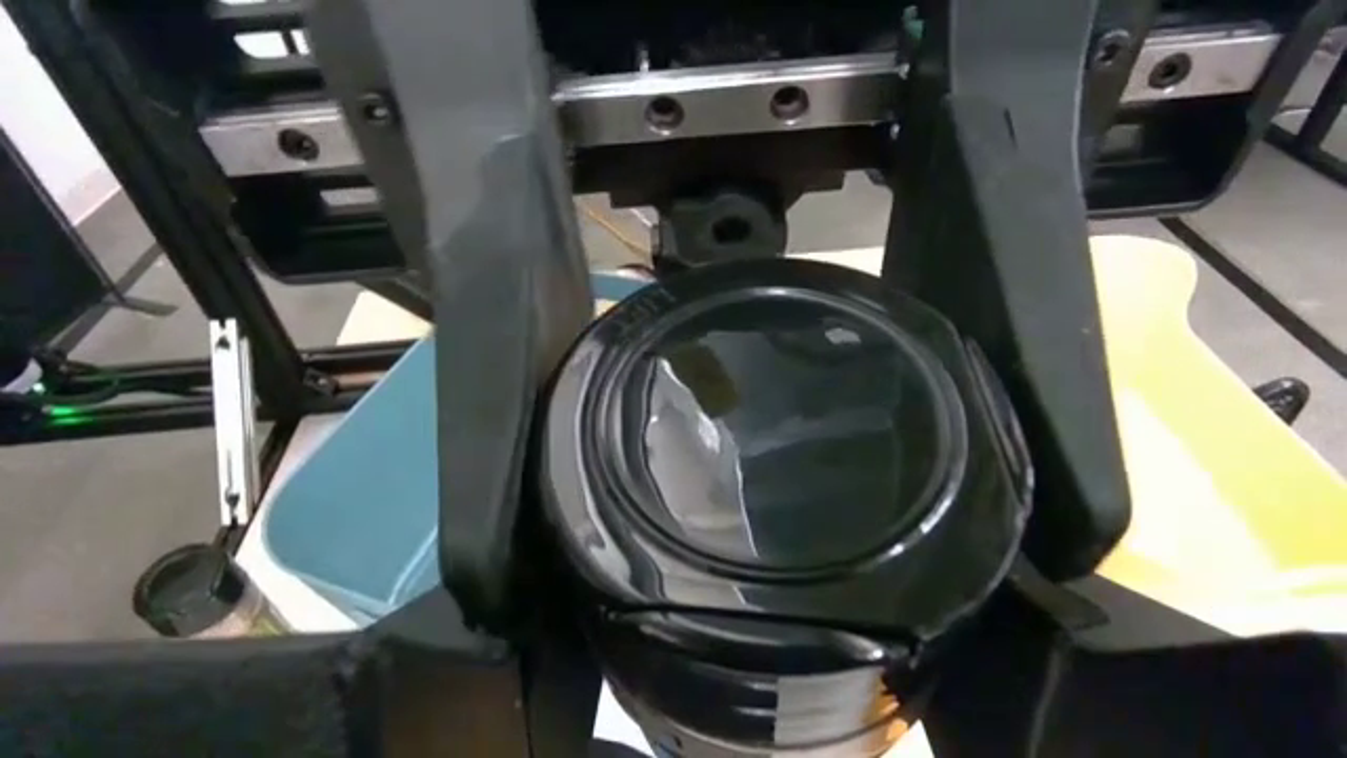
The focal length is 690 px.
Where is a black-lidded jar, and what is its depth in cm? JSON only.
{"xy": [783, 472], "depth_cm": 5.7}
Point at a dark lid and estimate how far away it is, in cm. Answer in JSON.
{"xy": [194, 582], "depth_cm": 34.1}
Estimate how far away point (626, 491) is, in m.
0.06
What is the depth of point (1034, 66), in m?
0.08
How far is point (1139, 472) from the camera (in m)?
0.48
